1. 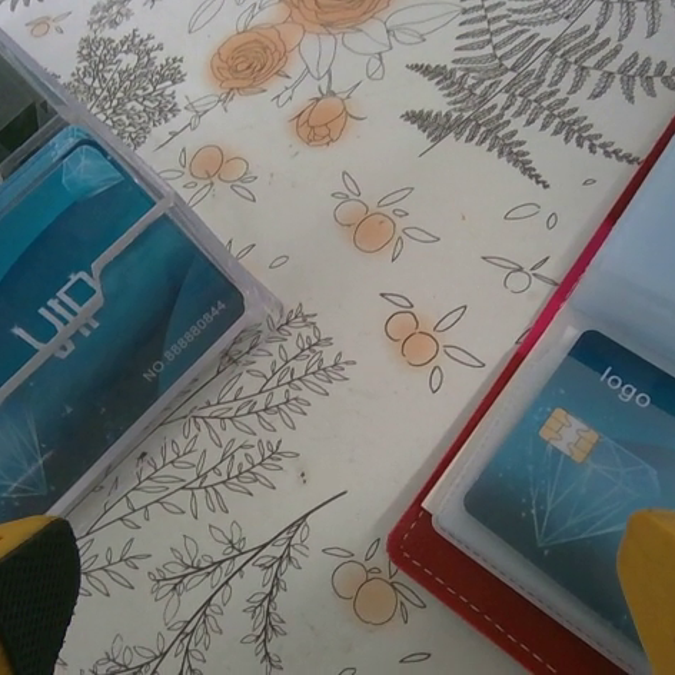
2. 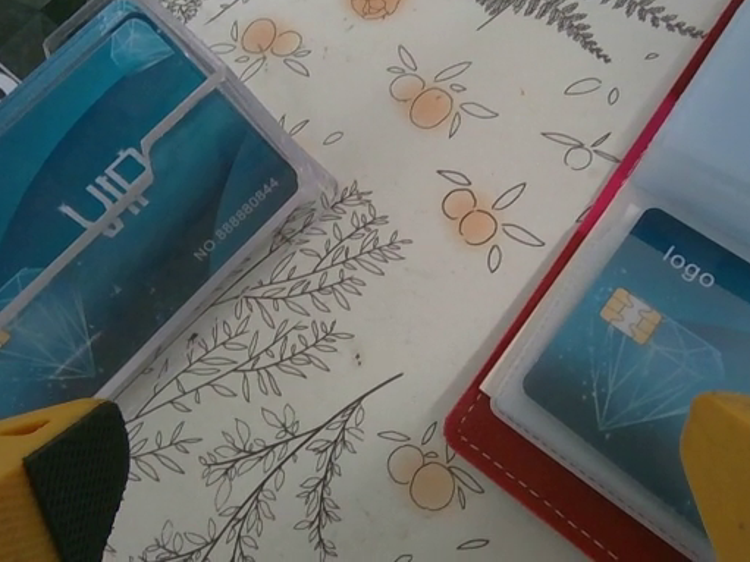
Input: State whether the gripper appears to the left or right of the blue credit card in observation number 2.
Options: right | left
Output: left
